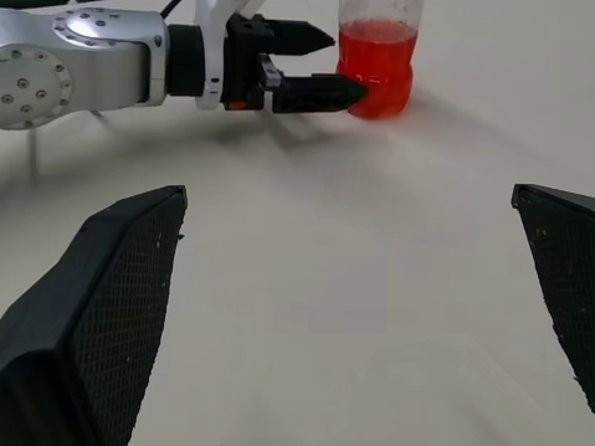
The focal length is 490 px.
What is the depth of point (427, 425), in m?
0.190
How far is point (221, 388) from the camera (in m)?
0.205
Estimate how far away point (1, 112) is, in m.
0.268
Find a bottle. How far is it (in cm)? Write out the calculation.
Location: (380, 4)
Edges: (341, 0), (421, 8)
Apparent size = sqrt((421 - 341)**2 + (8 - 0)**2) = 80 px
True size ~ 5.6 cm
Distance from the camera = focal length * true size / apparent size = 490 * 5.6 / 80 = 34.3 cm
